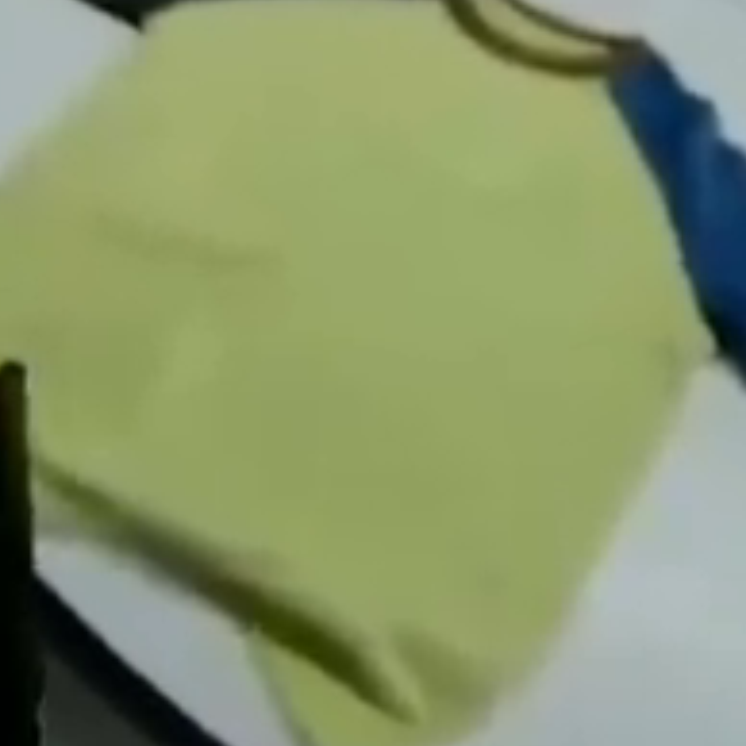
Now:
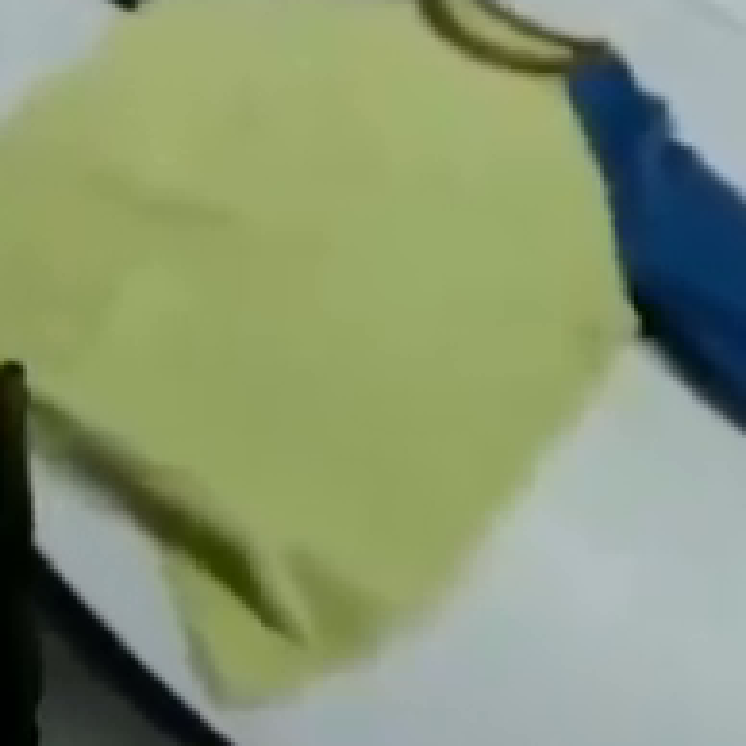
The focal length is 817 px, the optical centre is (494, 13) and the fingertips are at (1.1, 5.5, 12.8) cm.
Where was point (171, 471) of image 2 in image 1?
[249, 554]
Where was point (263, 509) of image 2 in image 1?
[355, 588]
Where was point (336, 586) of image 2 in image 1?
[442, 659]
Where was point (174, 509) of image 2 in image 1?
[259, 595]
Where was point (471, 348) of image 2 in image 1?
[546, 384]
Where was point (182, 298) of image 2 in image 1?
[226, 355]
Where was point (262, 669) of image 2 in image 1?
out of view
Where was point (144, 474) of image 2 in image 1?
[218, 560]
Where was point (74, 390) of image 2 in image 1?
[122, 469]
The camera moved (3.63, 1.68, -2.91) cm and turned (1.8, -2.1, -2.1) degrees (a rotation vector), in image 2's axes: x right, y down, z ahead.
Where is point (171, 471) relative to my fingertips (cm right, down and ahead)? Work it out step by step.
Same point in image 1: (249, 554)
Lens distortion: too large to triangulate
Depth by eye ~ 23.8 cm
Right of the camera ~ -11.3 cm
Down from the camera ~ 16.1 cm
From the fingertips = (right, down, depth) - fingertips = (-11.3, 16.1, 23.8) - (1.1, 5.5, 12.8) = (-12.4, 10.6, 11.0) cm
Between the fingers? no
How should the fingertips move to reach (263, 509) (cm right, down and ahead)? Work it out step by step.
Same point in image 1: (355, 588)
Lens distortion: too large to triangulate
Depth by eye ~ 23.9 cm
Right of the camera ~ -8.0 cm
Down from the camera ~ 17.3 cm
From the fingertips = (right, down, depth) - fingertips = (-8.0, 17.3, 23.9) - (1.1, 5.5, 12.8) = (-9.1, 11.8, 11.1) cm
Between the fingers? no
